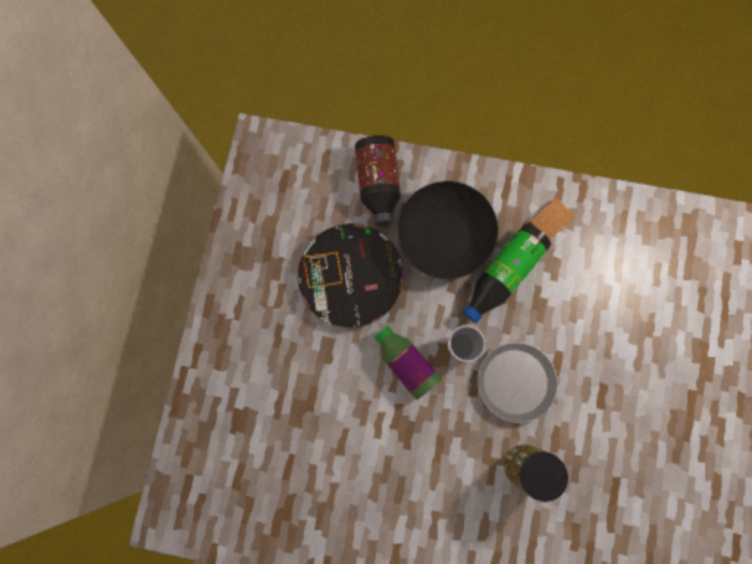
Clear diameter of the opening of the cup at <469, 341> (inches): 2
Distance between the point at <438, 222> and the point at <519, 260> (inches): 6
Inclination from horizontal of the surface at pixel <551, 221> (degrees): 0
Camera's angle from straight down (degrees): 11
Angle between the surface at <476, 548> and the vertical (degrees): 90
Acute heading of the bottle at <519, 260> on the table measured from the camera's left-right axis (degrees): 50
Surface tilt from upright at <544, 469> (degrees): 90
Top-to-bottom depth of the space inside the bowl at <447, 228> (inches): 2
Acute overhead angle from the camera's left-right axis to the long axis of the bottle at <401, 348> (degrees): 50
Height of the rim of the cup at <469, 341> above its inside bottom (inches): 3
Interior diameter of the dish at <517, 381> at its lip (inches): 5
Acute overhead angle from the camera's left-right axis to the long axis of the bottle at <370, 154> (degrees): 84
